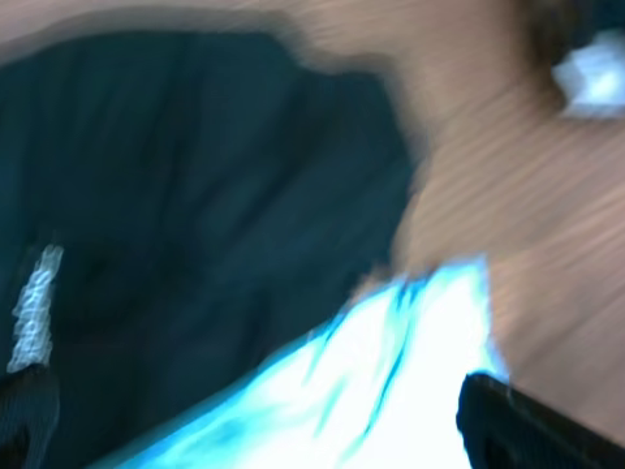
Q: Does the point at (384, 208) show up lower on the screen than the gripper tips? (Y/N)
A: N.
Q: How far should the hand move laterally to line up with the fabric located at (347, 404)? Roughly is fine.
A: For the fabric located at (347, 404): 58 millimeters right.
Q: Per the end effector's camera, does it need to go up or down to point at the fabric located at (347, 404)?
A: Down in the wrist-cam view.
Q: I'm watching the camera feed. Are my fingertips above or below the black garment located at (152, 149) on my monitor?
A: In the picture, the fingertips are below the black garment located at (152, 149).
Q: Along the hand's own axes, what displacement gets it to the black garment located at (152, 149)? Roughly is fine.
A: Approximately 65 millimeters left, 6 millimeters up and 183 millimeters forward.
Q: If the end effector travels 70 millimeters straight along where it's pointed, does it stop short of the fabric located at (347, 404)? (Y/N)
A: Y.
